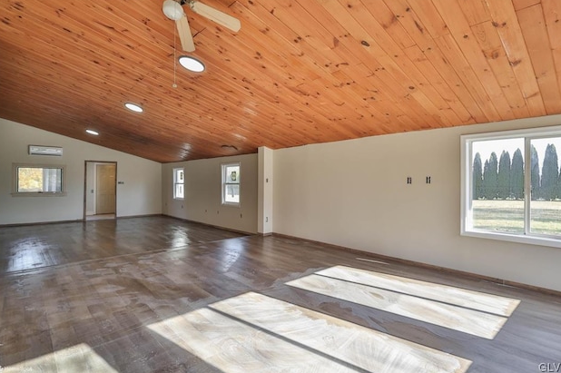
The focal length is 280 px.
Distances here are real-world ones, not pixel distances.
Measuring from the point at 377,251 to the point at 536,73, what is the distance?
320cm

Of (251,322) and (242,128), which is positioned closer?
(251,322)

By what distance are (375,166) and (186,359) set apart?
400cm

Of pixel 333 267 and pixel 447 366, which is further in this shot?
pixel 333 267

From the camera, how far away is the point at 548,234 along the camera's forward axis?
3323 millimetres

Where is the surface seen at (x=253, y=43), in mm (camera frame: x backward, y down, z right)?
(-2688, -1405, -262)

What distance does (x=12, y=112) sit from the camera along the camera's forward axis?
22.6 ft

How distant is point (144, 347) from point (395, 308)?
7.65ft

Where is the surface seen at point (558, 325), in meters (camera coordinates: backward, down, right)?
(-2.50, 1.26, 2.52)

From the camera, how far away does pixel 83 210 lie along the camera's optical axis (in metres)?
8.95

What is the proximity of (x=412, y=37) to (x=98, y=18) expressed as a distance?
292cm

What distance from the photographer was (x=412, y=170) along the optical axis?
14.3ft

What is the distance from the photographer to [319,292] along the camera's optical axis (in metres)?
3.23

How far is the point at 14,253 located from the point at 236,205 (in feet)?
14.6

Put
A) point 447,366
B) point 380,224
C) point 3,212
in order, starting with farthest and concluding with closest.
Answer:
point 3,212 → point 380,224 → point 447,366

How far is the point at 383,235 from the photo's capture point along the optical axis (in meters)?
4.71

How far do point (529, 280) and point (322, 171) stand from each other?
3.48 metres

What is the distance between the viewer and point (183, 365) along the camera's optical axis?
192 cm

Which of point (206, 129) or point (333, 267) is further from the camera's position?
point (206, 129)

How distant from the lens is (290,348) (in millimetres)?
2132

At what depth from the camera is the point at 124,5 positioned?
2453 mm

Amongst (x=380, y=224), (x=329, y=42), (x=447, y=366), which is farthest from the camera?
(x=380, y=224)

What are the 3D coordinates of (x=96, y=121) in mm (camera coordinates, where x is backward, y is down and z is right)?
(-6266, -1491, -4188)
